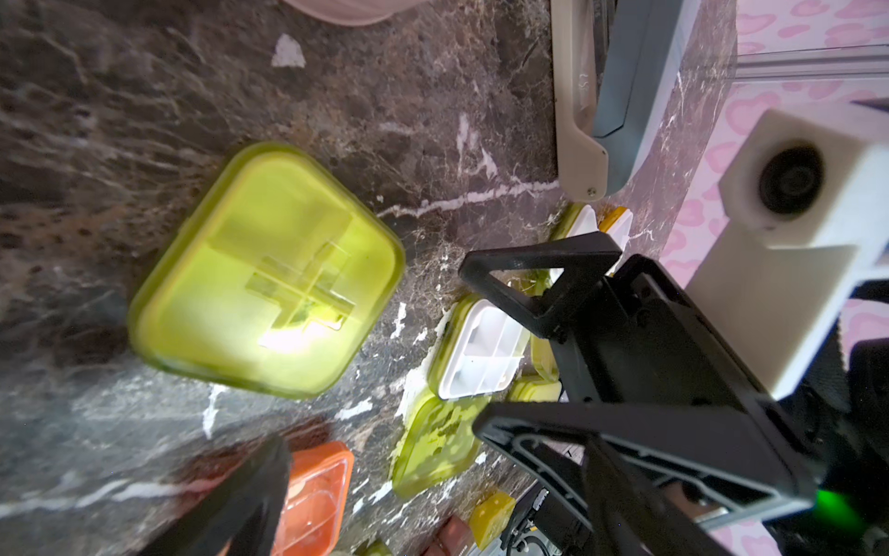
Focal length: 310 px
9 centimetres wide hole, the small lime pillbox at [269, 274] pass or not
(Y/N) Y.
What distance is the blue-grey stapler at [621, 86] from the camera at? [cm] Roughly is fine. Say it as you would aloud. Seventeen centimetres.
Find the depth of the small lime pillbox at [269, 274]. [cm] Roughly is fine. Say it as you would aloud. Ten centimetres.
